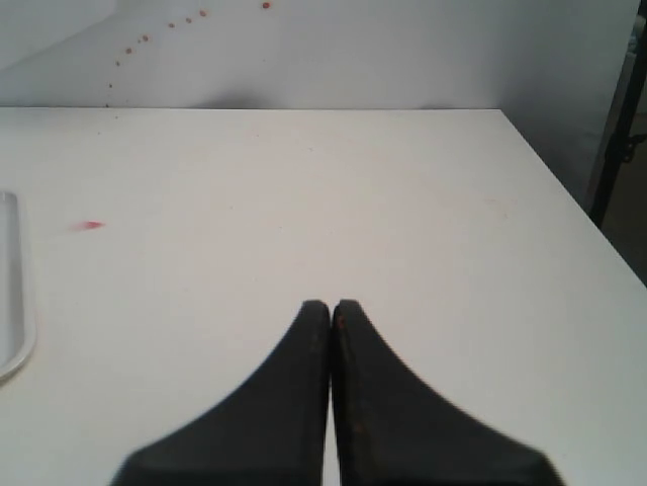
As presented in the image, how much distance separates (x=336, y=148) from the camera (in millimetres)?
615

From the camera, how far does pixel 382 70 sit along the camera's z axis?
0.70 meters

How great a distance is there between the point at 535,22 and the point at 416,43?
0.15 meters

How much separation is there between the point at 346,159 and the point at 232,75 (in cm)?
22.9

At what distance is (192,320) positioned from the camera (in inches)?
14.32

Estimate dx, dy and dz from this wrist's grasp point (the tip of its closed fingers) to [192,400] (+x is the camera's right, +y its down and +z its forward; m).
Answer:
(-0.081, 0.075, 0.187)

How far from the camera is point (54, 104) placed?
0.71 m

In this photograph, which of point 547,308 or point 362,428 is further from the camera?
point 547,308

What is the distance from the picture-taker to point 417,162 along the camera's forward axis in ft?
1.91

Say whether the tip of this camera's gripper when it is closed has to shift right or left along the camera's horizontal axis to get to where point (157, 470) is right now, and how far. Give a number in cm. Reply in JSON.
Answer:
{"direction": "left", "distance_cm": 1.8}

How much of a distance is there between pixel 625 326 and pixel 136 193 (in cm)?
44.9

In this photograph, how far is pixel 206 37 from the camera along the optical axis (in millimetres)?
665

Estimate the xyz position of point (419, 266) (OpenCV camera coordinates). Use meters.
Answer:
(0.081, 0.037, 0.419)

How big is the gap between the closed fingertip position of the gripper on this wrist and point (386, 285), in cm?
28.4

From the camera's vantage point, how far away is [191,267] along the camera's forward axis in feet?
1.36

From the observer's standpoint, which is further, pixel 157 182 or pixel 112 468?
pixel 157 182

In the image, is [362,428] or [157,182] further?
[157,182]

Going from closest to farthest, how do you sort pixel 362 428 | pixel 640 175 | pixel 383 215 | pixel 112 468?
pixel 362 428, pixel 112 468, pixel 383 215, pixel 640 175

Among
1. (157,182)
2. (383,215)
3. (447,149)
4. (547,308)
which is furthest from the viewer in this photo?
(447,149)

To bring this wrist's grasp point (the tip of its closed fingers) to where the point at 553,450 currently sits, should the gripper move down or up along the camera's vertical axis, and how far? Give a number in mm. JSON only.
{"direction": "down", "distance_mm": 94}

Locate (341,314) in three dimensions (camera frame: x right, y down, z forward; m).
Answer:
(0.004, 0.020, 0.108)

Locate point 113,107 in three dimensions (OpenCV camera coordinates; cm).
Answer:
(-29.7, -16.3, 71.2)

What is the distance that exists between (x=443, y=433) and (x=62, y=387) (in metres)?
0.32

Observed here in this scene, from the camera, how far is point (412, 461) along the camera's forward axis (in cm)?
5.4

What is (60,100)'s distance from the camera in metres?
0.70

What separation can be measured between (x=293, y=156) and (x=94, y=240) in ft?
0.80

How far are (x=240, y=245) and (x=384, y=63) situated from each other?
1.249 feet
